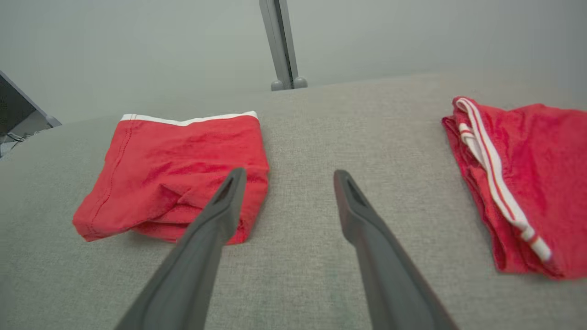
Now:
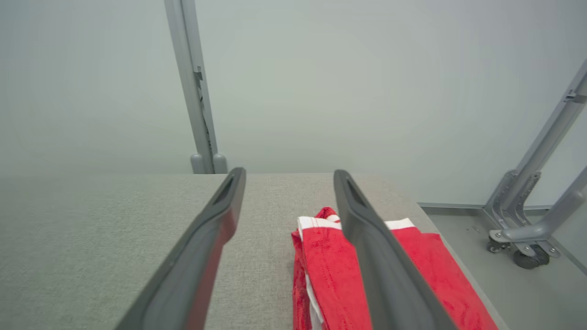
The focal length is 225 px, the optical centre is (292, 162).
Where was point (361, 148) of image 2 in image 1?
[467, 52]
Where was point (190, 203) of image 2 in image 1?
[307, 108]
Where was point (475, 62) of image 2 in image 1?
out of view
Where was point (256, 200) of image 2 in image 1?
[378, 98]
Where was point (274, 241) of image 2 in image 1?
[417, 132]
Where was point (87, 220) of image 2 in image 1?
hidden
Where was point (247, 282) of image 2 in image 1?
[404, 168]
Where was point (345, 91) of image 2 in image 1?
out of view
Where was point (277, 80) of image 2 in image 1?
out of view
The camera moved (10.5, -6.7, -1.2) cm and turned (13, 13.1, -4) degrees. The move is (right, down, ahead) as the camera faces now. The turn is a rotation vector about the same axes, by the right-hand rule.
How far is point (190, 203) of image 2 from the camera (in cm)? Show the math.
Same point in image 1: (307, 108)
Lens distortion: small
With the camera's turn undone = (307, 108) rotated by (-13, -13.1, 4) degrees = (257, 159)
Parallax in x = 257 − 190 = 67 px
Pixels from centre = 257 − 292 = -35 px
Depth = (focal length × move right − pixels from centre × move ahead) / parallax = (225 × 10.5 − (-35) × (-1.2)) / 67 = (2362.5 − 42) / 67 = 2320.5 / 67 = 34.6 cm
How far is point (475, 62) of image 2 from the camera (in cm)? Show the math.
Same point in image 1: out of view, so can't triangulate
Estimated depth ≈ 58.7 cm
